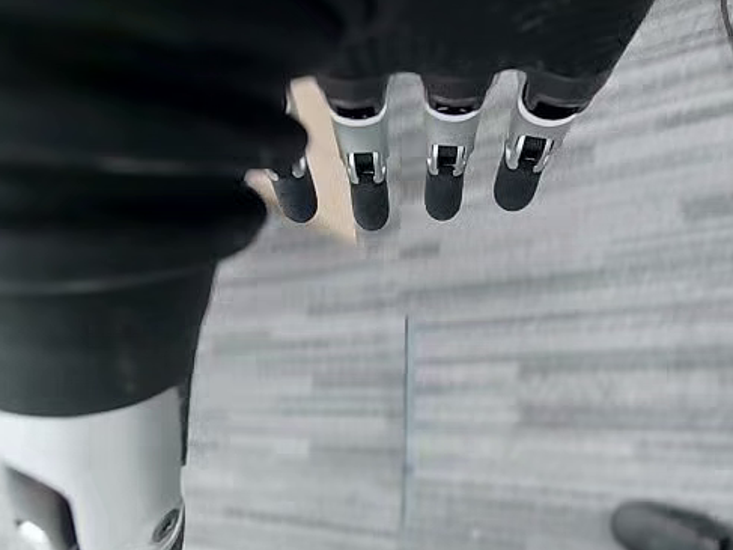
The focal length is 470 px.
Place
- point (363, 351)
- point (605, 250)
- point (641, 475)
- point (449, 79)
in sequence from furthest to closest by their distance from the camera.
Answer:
point (363, 351)
point (605, 250)
point (641, 475)
point (449, 79)

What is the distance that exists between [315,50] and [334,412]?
69.4 cm

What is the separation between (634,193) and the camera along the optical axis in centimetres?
59.1

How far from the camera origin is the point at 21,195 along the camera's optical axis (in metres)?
0.044

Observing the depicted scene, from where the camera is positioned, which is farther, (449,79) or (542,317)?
(542,317)

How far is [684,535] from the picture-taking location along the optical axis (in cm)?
48.4

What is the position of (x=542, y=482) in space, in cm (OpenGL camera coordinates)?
(21.4, -25.3, -56.1)

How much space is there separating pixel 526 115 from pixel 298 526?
72.7 cm

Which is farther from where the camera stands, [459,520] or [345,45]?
[459,520]

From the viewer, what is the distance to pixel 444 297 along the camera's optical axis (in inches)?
26.53

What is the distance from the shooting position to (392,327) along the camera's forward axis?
0.706 meters

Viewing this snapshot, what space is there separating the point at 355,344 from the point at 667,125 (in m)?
0.486

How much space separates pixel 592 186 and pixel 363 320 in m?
0.357

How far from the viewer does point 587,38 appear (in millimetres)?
87

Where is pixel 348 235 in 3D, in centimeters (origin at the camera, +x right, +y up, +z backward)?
(-2.9, 6.2, -78.7)

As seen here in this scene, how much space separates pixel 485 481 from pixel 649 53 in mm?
571

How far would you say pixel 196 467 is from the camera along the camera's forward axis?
33.01 inches

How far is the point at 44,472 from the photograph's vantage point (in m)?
0.049

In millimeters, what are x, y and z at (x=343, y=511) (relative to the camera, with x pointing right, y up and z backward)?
(-33, -352, -674)

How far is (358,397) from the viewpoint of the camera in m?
0.707

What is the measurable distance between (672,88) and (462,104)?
59.0 cm

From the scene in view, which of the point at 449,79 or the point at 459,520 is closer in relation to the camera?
the point at 449,79

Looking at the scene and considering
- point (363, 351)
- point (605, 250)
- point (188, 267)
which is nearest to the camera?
point (188, 267)
